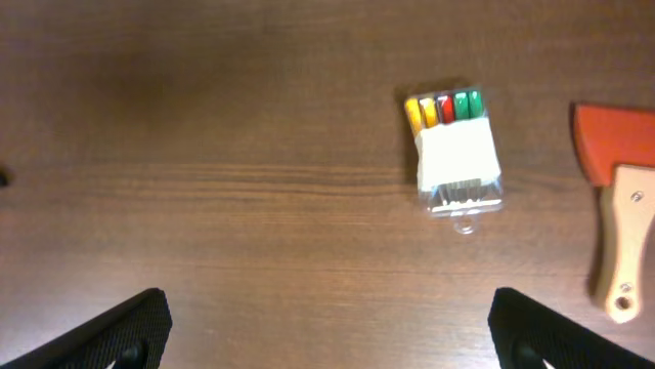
Query: Would rotating the camera to the left push the wooden-handled orange scraper further from the centre of view?
Result: yes
Query: As the wrist camera sees it, which direction, right or left, takes the gripper away from contact with the wooden handle?
Result: left
